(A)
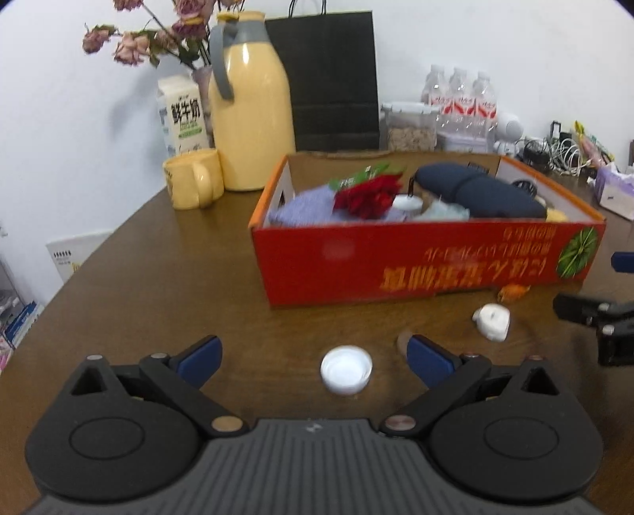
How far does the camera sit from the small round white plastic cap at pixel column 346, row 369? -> The depth is 6.2 inches.
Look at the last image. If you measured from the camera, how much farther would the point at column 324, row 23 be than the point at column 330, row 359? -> The point at column 324, row 23 sits 10.3 inches further back.
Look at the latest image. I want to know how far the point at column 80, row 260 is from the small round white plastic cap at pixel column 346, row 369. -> Around 45.0 inches.
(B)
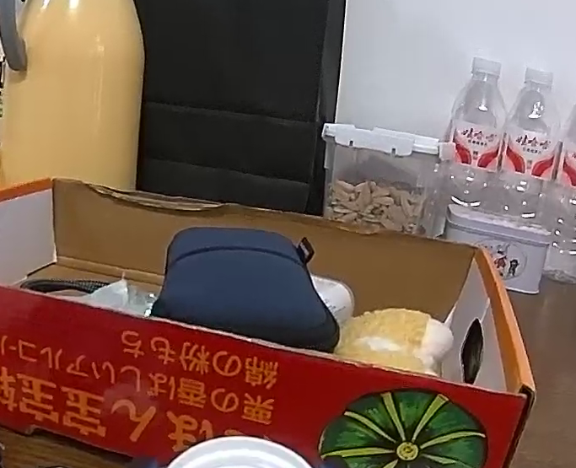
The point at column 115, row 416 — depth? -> 9.0 inches from the camera.
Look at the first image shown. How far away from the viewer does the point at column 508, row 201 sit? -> Roughly 8.0 inches.
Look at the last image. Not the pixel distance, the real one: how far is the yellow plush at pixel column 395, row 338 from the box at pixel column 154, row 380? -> It comes to 4.2 inches.
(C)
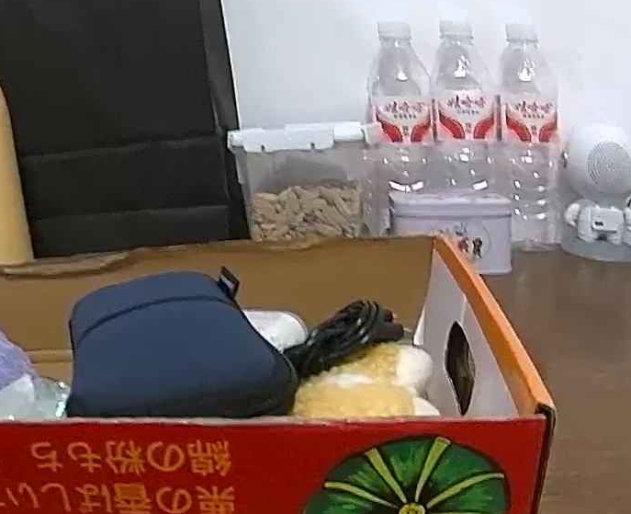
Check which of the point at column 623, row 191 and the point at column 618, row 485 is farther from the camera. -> The point at column 623, row 191 is further.
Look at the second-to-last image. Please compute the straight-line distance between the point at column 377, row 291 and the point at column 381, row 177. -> approx 8.0 inches
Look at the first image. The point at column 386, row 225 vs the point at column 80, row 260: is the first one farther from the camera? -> no
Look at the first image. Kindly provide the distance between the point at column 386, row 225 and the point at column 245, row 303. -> approx 5.1 inches
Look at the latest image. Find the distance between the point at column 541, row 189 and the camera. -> 25.5 inches or so.
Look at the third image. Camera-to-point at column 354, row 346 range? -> Close to 10.0 inches.
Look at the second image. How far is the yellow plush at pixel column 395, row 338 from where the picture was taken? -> It's about 10.5 inches away.
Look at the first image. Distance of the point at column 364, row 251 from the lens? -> I'd say 7.7 inches.
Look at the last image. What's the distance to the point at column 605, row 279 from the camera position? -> Roughly 22.6 inches.
